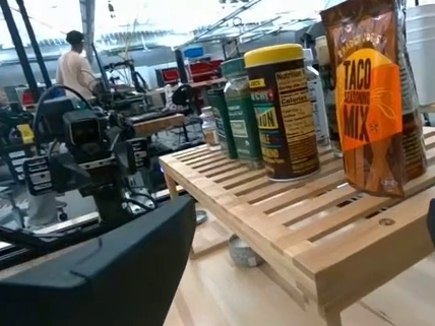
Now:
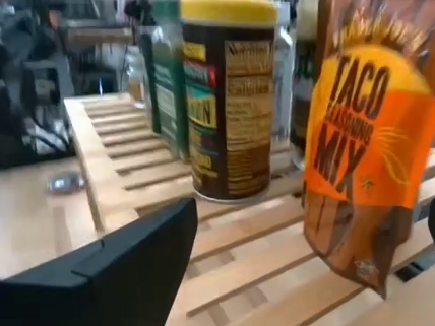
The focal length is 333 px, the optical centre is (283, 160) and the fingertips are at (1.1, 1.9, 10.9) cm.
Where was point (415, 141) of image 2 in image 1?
[392, 91]
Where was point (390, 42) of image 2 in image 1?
[367, 44]
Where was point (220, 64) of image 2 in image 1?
[274, 86]
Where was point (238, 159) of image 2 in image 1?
[295, 148]
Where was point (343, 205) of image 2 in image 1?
[366, 148]
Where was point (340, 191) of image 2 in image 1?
[362, 139]
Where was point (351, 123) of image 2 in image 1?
[358, 96]
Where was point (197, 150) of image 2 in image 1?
[267, 148]
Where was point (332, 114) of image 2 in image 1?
[348, 97]
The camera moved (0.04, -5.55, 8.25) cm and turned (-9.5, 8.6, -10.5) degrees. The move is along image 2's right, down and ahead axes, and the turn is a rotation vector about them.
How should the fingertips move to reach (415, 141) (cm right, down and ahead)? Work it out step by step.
Same point in image 1: (392, 91)
Lens distortion: small
With the camera's turn undone = (392, 91) rotated by (9.5, -8.6, 10.5) degrees = (358, 52)
Parallax in y = 52 - 141 = -89 px
Pixels from centre = 52 - 160 = -108 px
Depth = (focal length * move down - pixels from centre * move ahead) / parallax = (333 * (-5.55) - (-108) * 8.25) / (-89) = (-1848.15 - (-891)) / (-89) = -957.15 / (-89) = 10.8 cm
Right of the camera = (x - centre x) * depth / focal length = (415 - 283) * 10.8 / 333 = 4.3 cm
Down from the camera = (y - centre y) * depth / focal length = (141 - 160) * 10.8 / 333 = -0.6 cm
From the fingertips = (right, down, depth) - fingertips = (4.3, -0.6, 10.8) - (1.1, 1.9, 10.9) = (3.2, -2.5, -0.1) cm
Would the fingertips close on that exact spot? no
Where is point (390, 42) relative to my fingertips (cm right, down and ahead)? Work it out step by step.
Same point in image 1: (367, 44)
Lens distortion: small
With the camera's turn undone = (367, 44) rotated by (9.5, -8.6, 10.5) degrees = (345, -3)
Parallax in x = 345 - 390 = -45 px
Pixels from centre = 345 - 283 = 62 px
Depth = (focal length * move right - pixels from centre * move ahead) / parallax = (333 * 0.04 - 62 * 8.25) / (-45) = (13.32 - 511.5) / (-45) = -498.18 / (-45) = 11.1 cm
Right of the camera = (x - centre x) * depth / focal length = (390 - 283) * 11.1 / 333 = 3.6 cm
Down from the camera = (y - centre y) * depth / focal length = (42 - 160) * 11.1 / 333 = -3.9 cm
From the fingertips = (right, down, depth) - fingertips = (3.6, -3.9, 11.1) - (1.1, 1.9, 10.9) = (2.5, -5.8, 0.2) cm
Would the fingertips close on that exact spot? no
